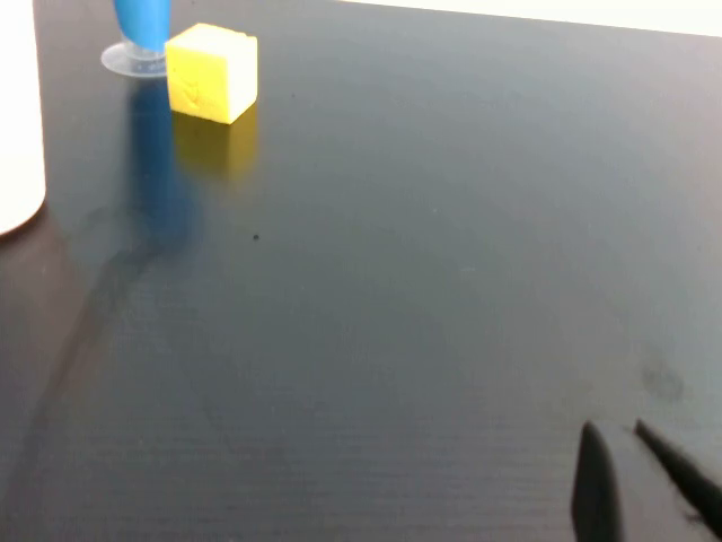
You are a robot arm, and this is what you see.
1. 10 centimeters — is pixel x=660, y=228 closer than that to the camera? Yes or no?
No
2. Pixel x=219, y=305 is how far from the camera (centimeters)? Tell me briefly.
In camera coordinates, pixel x=219, y=305 has a depth of 25.3 centimeters.
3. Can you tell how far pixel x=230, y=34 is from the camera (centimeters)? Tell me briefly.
In camera coordinates, pixel x=230, y=34 has a depth of 36.6 centimeters.
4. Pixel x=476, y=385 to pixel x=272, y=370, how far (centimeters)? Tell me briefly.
The direct distance between pixel x=476, y=385 and pixel x=272, y=370 works out to 6.9 centimeters.
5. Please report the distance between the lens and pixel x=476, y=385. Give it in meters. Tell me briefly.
Relative to the camera, pixel x=476, y=385 sits at a depth of 0.232 meters.
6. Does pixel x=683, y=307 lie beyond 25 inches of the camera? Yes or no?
No
